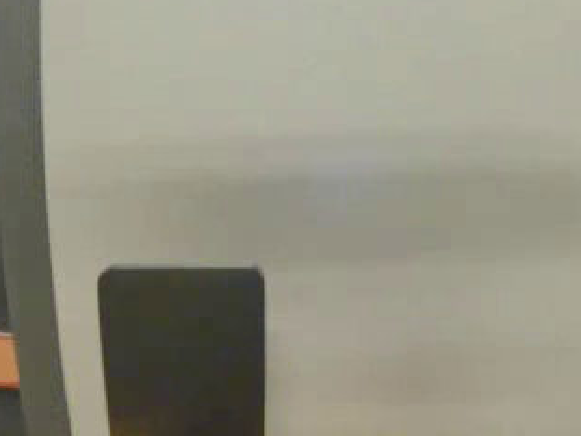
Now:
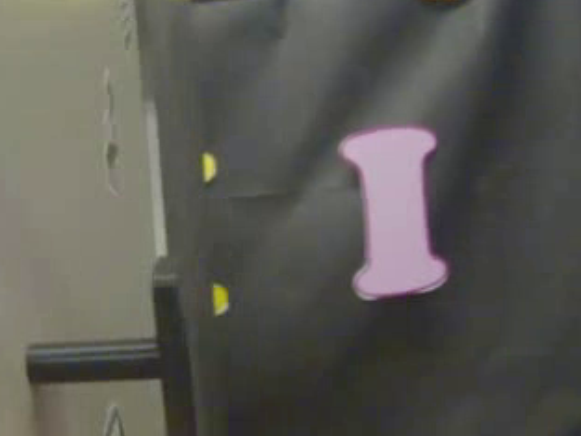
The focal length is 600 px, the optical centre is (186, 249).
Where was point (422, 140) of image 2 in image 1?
out of view
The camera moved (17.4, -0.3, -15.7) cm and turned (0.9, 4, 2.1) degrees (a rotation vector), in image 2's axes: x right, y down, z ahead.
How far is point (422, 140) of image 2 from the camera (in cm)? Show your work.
Same point in image 1: out of view, so can't triangulate
Depth ≈ 82.8 cm
